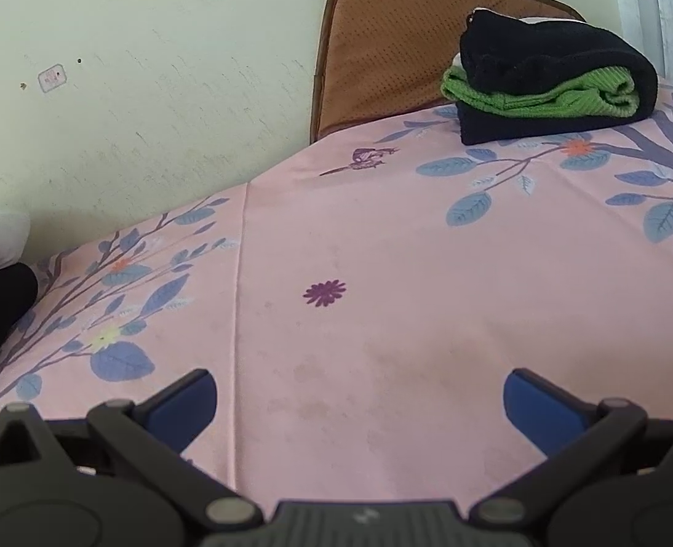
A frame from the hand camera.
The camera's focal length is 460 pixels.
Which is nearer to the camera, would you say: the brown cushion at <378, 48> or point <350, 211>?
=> point <350, 211>
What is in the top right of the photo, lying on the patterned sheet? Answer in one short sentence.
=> It is a stack of folded black and green fabric, probably clothing.
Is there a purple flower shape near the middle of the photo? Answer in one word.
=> Yes
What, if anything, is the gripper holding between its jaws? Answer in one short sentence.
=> The gripper isn't holding anything; its jaws are open and empty.
